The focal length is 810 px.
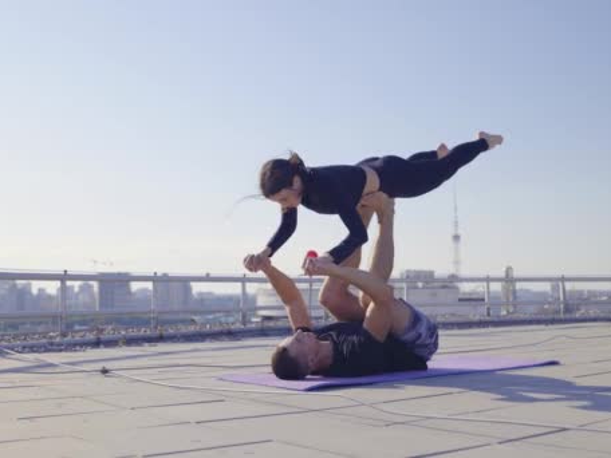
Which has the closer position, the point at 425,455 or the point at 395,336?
the point at 425,455

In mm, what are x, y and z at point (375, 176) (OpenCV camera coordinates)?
(530, -399, 6168)

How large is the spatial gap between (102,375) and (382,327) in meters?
2.12

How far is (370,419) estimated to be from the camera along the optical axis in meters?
3.90

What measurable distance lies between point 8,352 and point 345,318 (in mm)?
3555

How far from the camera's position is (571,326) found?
14.0 m

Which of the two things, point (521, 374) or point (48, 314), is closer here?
point (521, 374)

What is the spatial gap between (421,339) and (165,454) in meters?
3.00

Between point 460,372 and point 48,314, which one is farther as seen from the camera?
point 48,314

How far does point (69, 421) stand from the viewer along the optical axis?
3854 millimetres

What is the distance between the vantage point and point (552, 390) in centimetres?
492

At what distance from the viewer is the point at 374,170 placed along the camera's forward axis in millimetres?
6226

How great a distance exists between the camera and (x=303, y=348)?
536cm

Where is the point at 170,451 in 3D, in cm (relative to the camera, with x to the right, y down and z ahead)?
(-52, 87, 314)

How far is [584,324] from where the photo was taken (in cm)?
1448

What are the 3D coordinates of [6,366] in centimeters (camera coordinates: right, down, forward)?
(-253, 116, 680)

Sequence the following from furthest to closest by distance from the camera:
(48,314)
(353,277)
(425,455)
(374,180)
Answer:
(48,314) → (374,180) → (353,277) → (425,455)

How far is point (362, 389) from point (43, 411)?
191 centimetres

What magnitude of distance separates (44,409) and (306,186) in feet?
7.54

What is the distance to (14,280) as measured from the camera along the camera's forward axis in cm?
947

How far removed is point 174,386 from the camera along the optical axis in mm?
5235

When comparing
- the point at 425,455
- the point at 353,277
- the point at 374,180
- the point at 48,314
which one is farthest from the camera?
the point at 48,314

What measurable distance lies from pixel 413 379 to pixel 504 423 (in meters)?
1.76
